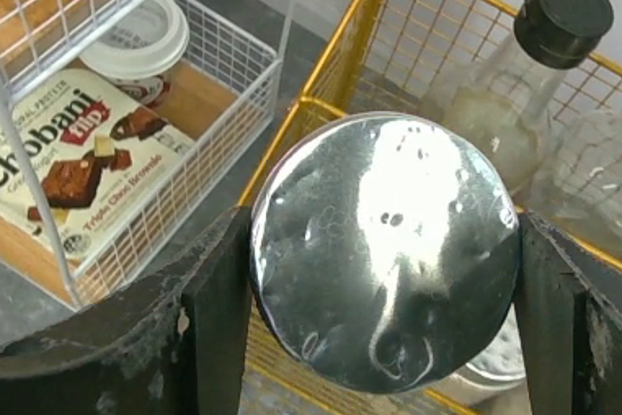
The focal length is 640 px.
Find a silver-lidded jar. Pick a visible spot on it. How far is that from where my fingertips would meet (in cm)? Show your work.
Where the fingertips would meet: at (384, 226), depth ~ 14.9 cm
Silver-lidded jar: at (384, 229), depth ~ 12.7 cm
Forward = object depth - fingertip depth = 12.7 - 14.9 = -2.2 cm
Right of the fingertips ~ 0.0 cm
Down from the fingertips ~ -0.2 cm
Straight-line distance = sqrt(forward**2 + right**2 + down**2) = sqrt((-2.2)**2 + 0.0**2 + (-0.2)**2) = 2.2 cm
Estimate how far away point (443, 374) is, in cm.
12.7
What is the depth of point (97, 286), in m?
0.379
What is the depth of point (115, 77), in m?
0.410
